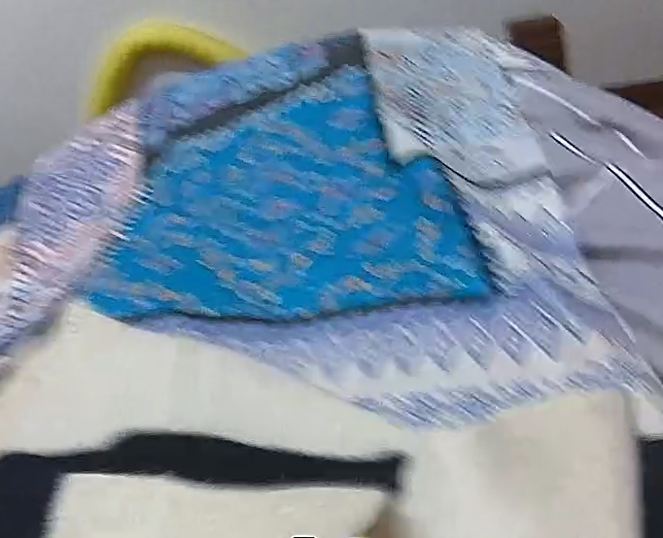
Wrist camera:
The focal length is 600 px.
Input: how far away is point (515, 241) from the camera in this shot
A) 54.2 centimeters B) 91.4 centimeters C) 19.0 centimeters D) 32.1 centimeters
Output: D
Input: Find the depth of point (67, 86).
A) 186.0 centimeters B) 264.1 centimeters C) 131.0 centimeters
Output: C
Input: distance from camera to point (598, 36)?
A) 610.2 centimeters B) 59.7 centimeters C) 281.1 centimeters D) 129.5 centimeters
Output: D
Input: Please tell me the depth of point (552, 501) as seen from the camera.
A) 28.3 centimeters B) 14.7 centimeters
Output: B
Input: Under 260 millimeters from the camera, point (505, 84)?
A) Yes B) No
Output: B
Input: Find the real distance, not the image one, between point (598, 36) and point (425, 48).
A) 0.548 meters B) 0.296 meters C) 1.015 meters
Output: C
